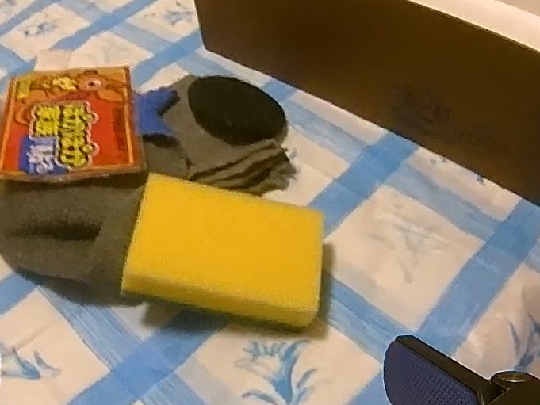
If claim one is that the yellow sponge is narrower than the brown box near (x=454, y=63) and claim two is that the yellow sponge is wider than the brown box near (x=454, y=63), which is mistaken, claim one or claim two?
claim two
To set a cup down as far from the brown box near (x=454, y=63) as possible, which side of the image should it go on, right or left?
left
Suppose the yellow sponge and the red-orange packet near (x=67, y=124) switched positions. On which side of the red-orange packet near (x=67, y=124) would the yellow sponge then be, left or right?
left
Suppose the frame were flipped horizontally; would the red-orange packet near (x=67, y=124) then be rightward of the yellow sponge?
yes
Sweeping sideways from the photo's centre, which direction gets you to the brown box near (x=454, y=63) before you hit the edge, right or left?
right
